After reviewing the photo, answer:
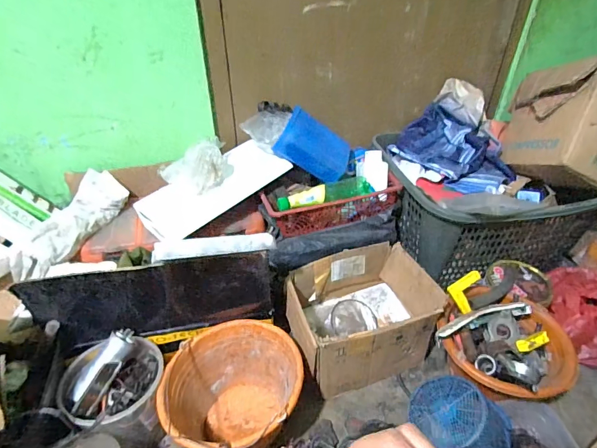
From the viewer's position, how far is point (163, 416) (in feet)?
2.186

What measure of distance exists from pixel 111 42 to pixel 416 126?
0.776 meters

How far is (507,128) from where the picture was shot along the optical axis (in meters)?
1.015

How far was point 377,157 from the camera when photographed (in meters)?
0.952

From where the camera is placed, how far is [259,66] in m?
0.909

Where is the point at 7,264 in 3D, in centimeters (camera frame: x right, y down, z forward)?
(-56.0, 7.8, 76.9)

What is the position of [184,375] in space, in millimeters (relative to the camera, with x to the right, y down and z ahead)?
(-220, 294, 758)

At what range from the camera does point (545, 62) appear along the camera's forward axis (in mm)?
1088

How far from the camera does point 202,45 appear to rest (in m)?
0.850

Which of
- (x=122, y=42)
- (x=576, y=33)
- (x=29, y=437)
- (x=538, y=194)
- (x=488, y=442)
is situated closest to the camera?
(x=29, y=437)

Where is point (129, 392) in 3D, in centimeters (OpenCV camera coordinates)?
(-30.4, 30.5, 70.9)

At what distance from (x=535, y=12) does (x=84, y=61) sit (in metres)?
1.127

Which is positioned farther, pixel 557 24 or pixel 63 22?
pixel 557 24

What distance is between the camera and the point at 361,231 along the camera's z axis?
2.984 feet

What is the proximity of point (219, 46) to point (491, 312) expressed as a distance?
825 millimetres

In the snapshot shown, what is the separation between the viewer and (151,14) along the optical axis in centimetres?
77.9

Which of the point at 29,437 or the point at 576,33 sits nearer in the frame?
the point at 29,437

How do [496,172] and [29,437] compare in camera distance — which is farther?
[496,172]

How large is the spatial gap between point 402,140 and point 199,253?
0.682 m

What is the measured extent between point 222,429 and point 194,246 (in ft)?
1.317

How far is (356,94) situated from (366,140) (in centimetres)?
13.8

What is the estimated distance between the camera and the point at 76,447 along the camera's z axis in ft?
2.229

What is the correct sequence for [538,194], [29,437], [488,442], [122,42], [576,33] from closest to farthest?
1. [29,437]
2. [488,442]
3. [122,42]
4. [538,194]
5. [576,33]
